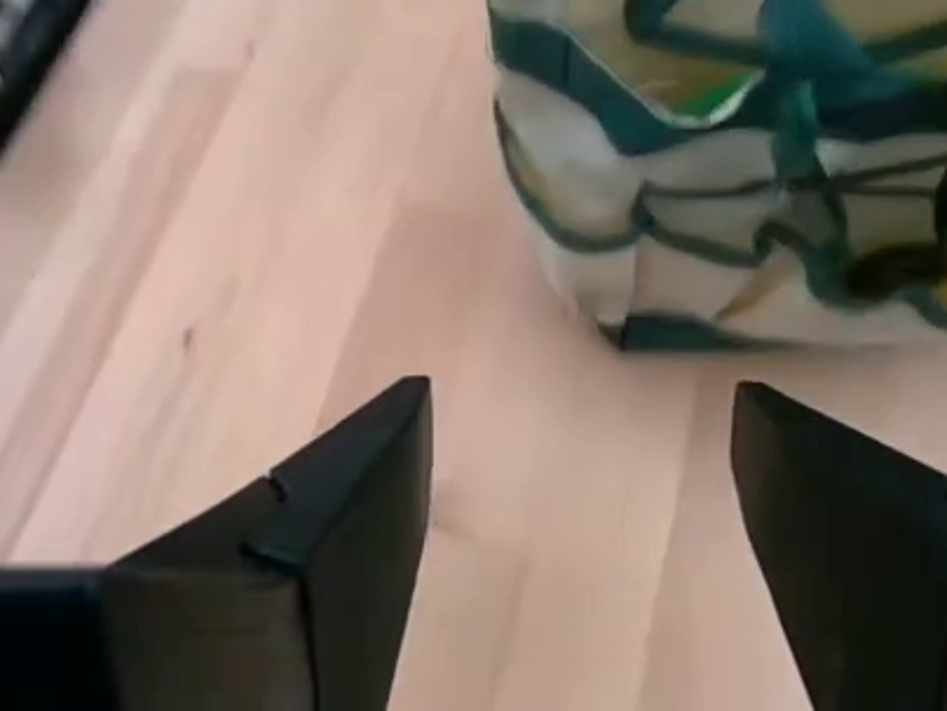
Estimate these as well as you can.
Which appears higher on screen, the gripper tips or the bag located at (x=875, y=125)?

The bag located at (x=875, y=125).

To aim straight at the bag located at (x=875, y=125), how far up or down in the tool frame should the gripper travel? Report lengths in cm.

Up: 2.7 cm.

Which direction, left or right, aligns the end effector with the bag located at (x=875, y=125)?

Right.

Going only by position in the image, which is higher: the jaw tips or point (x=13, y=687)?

The jaw tips.

